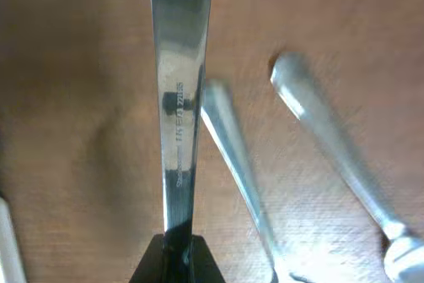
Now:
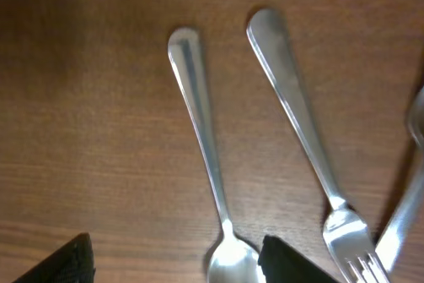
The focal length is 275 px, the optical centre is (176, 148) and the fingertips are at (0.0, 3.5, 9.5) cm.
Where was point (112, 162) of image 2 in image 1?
[157, 218]
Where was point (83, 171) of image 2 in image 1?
[131, 229]
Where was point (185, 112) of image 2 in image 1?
[222, 161]
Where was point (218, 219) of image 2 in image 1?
[269, 260]
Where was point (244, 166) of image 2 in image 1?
[288, 204]
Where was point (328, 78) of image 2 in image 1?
[359, 108]
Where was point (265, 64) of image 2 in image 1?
[293, 105]
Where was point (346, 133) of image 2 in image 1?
[390, 156]
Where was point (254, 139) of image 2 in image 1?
[294, 177]
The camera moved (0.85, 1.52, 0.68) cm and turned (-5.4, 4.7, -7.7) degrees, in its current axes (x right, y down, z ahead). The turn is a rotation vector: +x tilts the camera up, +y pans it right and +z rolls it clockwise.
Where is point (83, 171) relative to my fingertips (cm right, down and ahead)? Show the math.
In image 1: (131, 229)
Lens distortion: small
Corrected for the turn = (131, 229) rotated by (5.4, -4.7, 7.7) degrees = (100, 195)
Shift in y = 195 - 171 = 24 px
Pixels from centre = 195 - 148 = 47 px
Depth = (focal length * move down - pixels from centre * move ahead) / shift = (275 * 1.52 - 47 * 0.68) / 24 = (418 - 31.96) / 24 = 386.04 / 24 = 16.1 cm
Right of the camera = (x - centre x) * depth / focal length = (83 - 176) * 16.1 / 275 = -5.4 cm
Down from the camera = (y - centre y) * depth / focal length = (171 - 148) * 16.1 / 275 = 1.3 cm
Offset = (right, down, depth) - fingertips = (-5.4, 1.3, 16.1) - (0.0, 3.5, 9.5) = (-5.4, -2.2, 6.6) cm
Would closing now pinch that exact spot? no
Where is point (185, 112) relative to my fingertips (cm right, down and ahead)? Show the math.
In image 1: (222, 161)
Lens distortion: small
Corrected for the turn = (222, 161) rotated by (5.4, -4.7, 7.7) degrees = (199, 140)
Shift in y = 140 - 112 = 28 px
Pixels from centre = 140 - 148 = -8 px
Depth = (focal length * move down - pixels from centre * move ahead) / shift = (275 * 1.52 - (-8) * 0.68) / 28 = (418 - (-5.44)) / 28 = 423.44 / 28 = 15.1 cm
Right of the camera = (x - centre x) * depth / focal length = (185 - 176) * 15.1 / 275 = 0.5 cm
Down from the camera = (y - centre y) * depth / focal length = (112 - 148) * 15.1 / 275 = -2.0 cm
Offset = (right, down, depth) - fingertips = (0.5, -2.0, 15.1) - (0.0, 3.5, 9.5) = (0.5, -5.5, 5.6) cm
Would closing now pinch that exact spot? no
